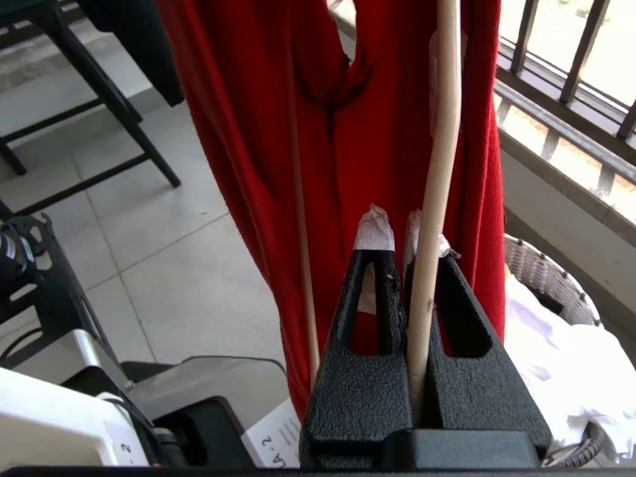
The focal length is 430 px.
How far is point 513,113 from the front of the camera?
2.905 ft

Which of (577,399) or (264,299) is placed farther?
(264,299)

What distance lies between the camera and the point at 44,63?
4.748 ft

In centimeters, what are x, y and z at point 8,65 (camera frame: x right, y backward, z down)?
(-93.8, -140.2, -52.7)

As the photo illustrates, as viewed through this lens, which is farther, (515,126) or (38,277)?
(515,126)

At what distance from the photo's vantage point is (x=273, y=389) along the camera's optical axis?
2.193ft

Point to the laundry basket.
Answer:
(548,277)

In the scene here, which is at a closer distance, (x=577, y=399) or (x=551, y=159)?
(x=577, y=399)

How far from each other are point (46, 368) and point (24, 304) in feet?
0.369

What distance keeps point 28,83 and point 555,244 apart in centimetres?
162.3

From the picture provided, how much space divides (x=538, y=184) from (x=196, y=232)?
88.8 centimetres

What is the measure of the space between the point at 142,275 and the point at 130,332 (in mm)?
161

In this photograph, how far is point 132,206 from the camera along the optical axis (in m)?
1.340

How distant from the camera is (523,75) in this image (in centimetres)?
86.4

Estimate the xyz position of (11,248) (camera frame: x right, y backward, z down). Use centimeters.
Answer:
(-37.8, -57.0, 1.2)

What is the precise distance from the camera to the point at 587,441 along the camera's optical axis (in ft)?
1.467

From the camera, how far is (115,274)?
47.38 inches

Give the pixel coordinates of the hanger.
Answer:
[436,166]

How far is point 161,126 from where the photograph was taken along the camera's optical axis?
1.539 metres
